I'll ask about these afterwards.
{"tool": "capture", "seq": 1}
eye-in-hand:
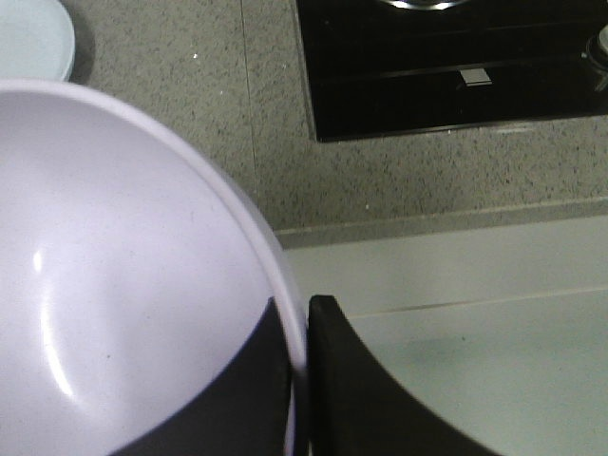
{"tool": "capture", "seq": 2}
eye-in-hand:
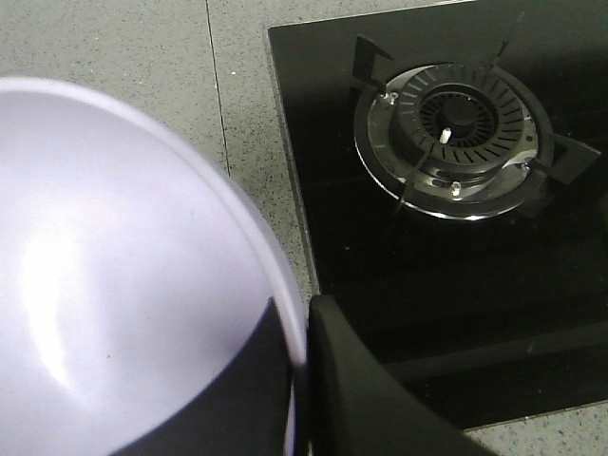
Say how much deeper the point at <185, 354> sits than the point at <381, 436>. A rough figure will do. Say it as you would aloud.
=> eighty-nine millimetres
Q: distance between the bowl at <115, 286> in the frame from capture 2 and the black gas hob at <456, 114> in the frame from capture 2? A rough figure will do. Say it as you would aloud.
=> three hundred thirty-six millimetres
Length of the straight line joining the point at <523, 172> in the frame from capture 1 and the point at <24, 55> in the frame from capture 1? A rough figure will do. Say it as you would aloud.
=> five hundred eight millimetres
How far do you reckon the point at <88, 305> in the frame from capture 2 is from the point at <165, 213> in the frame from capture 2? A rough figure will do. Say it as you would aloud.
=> forty-eight millimetres
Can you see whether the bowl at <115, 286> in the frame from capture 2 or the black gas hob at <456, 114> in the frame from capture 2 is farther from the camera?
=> the black gas hob
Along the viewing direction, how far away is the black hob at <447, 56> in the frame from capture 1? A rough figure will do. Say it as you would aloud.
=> four hundred eighty-five millimetres
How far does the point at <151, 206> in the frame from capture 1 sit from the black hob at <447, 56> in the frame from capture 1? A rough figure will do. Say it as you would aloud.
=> four hundred twenty-four millimetres
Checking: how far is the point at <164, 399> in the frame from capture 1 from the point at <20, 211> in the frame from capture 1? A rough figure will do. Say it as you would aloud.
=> seventy-six millimetres
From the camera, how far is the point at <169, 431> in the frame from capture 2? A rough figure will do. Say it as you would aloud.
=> sixty-three millimetres
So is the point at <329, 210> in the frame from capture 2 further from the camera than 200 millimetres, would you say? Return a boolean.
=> true
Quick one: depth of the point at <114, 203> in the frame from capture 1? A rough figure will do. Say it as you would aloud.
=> one hundred forty-eight millimetres
